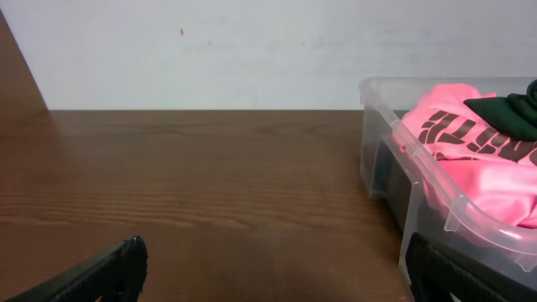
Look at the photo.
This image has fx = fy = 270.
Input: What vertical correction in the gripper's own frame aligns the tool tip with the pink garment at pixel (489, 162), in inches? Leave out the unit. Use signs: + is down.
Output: +0.9
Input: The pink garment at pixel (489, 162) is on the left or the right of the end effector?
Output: right
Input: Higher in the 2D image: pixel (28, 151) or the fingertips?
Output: pixel (28, 151)
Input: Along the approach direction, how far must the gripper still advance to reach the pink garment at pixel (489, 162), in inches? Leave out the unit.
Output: 4.1
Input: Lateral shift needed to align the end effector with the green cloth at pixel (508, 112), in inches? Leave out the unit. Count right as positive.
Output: +8.6
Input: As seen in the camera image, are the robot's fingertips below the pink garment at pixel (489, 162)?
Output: yes
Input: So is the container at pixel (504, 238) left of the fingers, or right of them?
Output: right
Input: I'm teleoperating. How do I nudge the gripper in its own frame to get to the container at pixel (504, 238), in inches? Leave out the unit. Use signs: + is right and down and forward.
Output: (+4.9, +1.3, +1.5)
